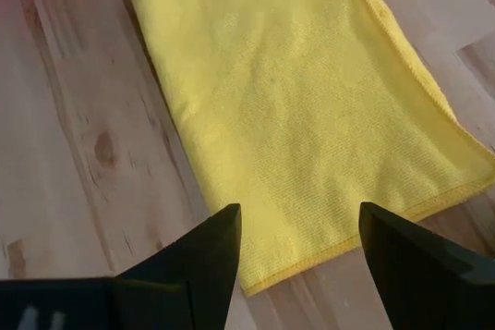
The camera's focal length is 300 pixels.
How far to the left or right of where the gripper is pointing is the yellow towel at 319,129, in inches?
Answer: right 0.9 inches
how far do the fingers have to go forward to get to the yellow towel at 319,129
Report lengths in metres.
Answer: roughly 0.130 metres
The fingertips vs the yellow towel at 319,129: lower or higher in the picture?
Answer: lower
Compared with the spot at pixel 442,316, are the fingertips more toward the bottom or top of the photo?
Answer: top
